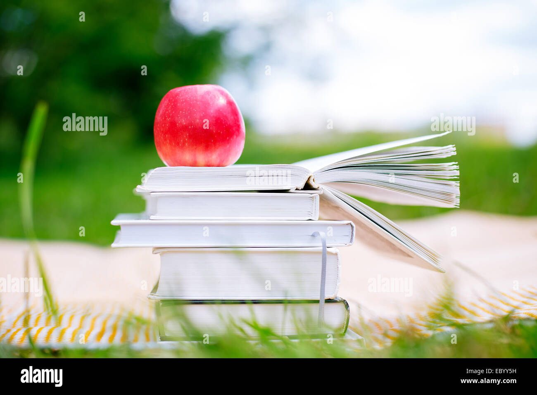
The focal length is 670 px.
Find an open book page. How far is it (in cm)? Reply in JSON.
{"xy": [360, 152], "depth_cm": 58.1}
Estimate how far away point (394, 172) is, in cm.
58.8
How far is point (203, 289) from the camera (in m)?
0.55
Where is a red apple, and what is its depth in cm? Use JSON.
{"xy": [198, 127], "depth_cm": 59.5}
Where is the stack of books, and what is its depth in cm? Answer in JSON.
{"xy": [278, 235], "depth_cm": 54.8}
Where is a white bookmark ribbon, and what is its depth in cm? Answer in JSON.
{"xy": [322, 277], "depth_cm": 54.1}
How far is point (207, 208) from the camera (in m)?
0.55
